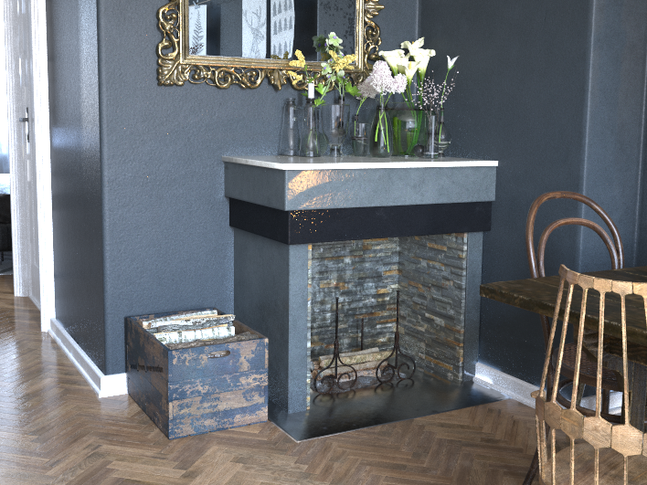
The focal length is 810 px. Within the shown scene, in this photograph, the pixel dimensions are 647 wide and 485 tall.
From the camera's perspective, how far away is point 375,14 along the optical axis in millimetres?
3657

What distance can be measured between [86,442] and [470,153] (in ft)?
6.41

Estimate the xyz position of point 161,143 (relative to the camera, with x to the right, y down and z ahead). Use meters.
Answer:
(-0.66, -0.40, 3.32)

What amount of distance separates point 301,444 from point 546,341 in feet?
3.13

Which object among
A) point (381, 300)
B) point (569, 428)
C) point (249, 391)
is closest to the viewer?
point (569, 428)

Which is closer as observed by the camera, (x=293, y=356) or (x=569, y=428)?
(x=569, y=428)

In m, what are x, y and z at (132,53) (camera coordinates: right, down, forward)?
(-0.75, -0.75, 3.22)

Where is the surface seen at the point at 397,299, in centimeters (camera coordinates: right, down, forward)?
(32, 24, 349)

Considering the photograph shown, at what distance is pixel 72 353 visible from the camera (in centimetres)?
381

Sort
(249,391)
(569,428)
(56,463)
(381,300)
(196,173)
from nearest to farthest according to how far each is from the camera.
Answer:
(569,428), (56,463), (249,391), (196,173), (381,300)

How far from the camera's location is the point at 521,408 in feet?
10.6

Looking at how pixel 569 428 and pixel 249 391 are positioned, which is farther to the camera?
pixel 249 391

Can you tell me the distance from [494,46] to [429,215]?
77 centimetres

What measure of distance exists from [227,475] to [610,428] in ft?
4.68

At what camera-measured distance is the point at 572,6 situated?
2.97 metres

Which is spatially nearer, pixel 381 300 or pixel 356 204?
pixel 356 204

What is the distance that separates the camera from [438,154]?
3.48 metres

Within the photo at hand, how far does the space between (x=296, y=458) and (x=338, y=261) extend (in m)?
1.21

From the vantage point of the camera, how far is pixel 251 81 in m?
3.47

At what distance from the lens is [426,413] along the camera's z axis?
316 cm

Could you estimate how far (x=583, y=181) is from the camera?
298 cm

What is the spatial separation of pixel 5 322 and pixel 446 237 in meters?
2.50

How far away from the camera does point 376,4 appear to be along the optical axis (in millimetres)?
3657
